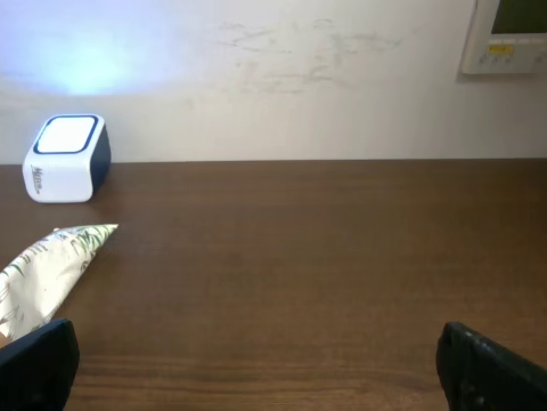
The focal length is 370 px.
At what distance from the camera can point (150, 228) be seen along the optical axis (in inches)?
17.49

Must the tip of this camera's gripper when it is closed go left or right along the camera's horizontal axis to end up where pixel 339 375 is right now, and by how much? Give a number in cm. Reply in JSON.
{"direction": "right", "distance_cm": 5.4}

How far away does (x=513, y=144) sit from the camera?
64.7 cm

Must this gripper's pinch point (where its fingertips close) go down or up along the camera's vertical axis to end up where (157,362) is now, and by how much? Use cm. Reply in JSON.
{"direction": "down", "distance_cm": 8.7}

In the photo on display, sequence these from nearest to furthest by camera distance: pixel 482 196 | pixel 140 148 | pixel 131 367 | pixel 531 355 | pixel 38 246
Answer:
pixel 131 367 < pixel 531 355 < pixel 38 246 < pixel 482 196 < pixel 140 148

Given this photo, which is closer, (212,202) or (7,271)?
(7,271)

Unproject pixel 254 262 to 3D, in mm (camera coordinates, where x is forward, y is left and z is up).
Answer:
(393, 20, -60)

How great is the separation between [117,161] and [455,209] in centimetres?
52.6

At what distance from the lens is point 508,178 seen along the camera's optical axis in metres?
0.588

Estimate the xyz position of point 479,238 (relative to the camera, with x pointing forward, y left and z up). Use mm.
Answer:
(444, -241, -38)

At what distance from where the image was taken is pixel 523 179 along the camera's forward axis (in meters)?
0.585

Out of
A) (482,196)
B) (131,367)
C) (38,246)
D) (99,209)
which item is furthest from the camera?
(482,196)

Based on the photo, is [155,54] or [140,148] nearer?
[155,54]

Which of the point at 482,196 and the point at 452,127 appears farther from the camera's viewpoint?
the point at 452,127

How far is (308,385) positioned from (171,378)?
3.97 inches

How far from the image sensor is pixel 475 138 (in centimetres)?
63.7

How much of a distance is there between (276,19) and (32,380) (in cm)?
54.7

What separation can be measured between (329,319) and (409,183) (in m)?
0.314

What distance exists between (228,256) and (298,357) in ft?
0.473

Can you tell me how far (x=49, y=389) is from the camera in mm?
81

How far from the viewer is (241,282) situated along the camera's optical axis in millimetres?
364

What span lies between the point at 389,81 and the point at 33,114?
1.858 feet

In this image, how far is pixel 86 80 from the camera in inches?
21.72

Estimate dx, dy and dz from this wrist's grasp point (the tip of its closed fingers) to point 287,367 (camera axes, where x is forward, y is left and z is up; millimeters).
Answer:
(188, -16, -89)

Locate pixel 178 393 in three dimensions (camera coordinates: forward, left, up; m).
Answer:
(0.260, 0.068, -0.134)

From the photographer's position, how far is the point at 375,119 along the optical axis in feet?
1.997

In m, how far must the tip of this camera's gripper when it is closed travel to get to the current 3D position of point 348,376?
0.214
